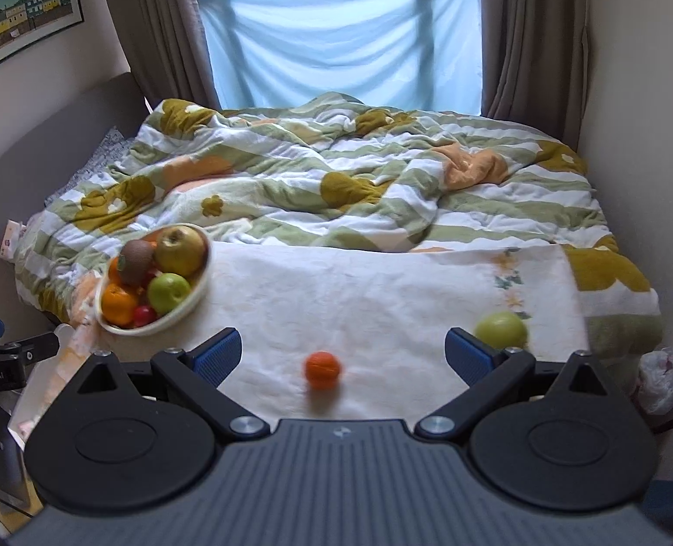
nearer the camera? the surface at (219, 94) or the surface at (122, 140)

The surface at (122, 140)

The surface at (338, 95) further away than the surface at (508, 385)? Return a boolean.

True

How far would I have to move to get from the surface at (340, 71) to the surface at (219, 94) in a straight line?

666 mm

i need the depth for the surface at (131, 48)

1095 mm

